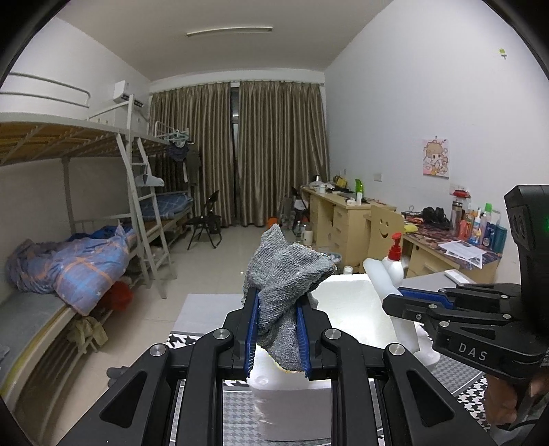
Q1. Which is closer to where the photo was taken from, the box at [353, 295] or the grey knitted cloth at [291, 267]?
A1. grey knitted cloth

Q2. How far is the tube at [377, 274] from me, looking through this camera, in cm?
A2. 18.3

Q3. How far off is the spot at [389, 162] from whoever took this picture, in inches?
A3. 73.2

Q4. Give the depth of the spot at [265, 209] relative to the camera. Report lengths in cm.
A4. 379.9

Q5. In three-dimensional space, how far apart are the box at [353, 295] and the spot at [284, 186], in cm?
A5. 358.5

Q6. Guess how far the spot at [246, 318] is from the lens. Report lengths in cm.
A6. 8.9

